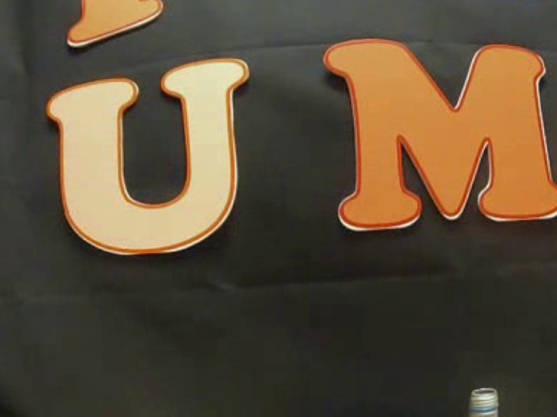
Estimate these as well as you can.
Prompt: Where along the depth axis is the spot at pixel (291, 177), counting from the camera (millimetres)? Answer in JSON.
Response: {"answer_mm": 647}

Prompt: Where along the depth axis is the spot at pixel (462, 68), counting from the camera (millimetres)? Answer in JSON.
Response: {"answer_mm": 674}

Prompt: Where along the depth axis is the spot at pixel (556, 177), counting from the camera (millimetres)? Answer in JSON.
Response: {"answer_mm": 628}

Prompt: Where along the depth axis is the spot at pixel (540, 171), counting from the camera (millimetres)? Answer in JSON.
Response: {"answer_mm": 626}

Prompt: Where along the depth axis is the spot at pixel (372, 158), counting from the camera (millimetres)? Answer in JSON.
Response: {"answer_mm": 645}

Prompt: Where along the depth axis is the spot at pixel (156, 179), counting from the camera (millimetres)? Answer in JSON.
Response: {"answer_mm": 651}

